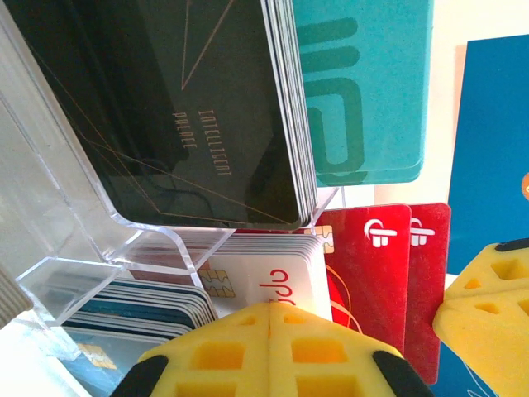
Starting at the middle of the photo, does the path to the teal card at (364, 49) head away from or towards the left border?
Away from
At a constant speed, which of the teal card at (364, 49) or the red card at (368, 260) would the camera reach sooner if heading straight for it?
The teal card
